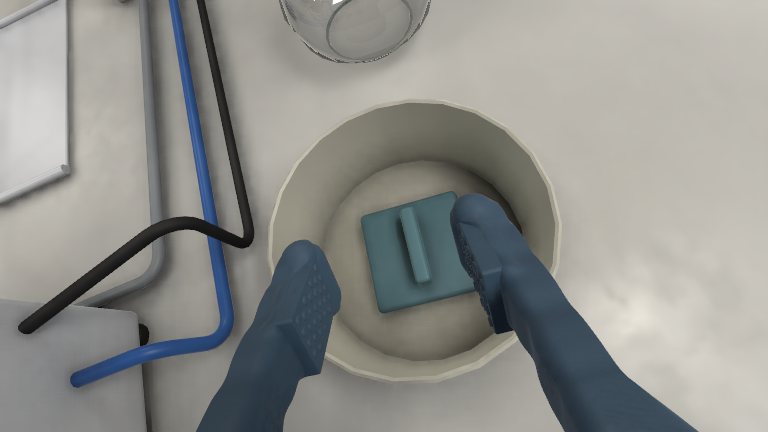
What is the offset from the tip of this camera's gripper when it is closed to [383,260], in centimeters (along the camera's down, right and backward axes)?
(1.7, -0.3, -12.5)

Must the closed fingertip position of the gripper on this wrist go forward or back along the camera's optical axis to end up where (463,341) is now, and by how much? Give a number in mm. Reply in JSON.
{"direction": "forward", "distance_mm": 107}

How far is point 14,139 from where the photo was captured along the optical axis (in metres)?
0.396

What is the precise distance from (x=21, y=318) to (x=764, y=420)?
40.8 cm

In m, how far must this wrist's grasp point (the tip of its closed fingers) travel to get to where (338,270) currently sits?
0.147

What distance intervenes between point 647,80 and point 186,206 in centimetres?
37.6

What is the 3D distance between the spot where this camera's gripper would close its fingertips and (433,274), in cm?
12.1

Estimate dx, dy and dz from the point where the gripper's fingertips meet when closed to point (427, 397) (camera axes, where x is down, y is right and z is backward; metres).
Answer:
(0.101, 0.024, -0.103)

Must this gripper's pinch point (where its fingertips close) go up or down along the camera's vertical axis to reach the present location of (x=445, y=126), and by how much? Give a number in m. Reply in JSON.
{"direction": "up", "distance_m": 0.071}

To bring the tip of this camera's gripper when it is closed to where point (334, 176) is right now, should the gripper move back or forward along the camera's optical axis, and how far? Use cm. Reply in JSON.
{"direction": "forward", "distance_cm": 13.1}

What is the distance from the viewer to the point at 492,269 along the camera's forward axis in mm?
94

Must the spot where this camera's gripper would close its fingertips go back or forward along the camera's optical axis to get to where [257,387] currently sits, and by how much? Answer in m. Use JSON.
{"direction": "back", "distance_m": 0.047}

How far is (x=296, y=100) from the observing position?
13.30 inches

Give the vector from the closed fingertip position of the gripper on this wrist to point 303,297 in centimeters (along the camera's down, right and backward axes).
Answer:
(1.0, -2.7, 2.4)

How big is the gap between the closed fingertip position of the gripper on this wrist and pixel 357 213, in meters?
0.154

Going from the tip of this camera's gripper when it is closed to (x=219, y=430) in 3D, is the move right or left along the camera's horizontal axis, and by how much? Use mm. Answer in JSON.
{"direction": "left", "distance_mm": 37}

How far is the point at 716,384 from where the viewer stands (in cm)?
21.0

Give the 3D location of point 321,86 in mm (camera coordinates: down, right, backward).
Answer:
(-115, -56, -337)

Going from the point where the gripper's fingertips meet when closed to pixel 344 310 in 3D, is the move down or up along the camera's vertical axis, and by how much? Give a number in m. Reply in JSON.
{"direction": "down", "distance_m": 0.052}

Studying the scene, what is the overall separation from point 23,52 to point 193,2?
0.722ft
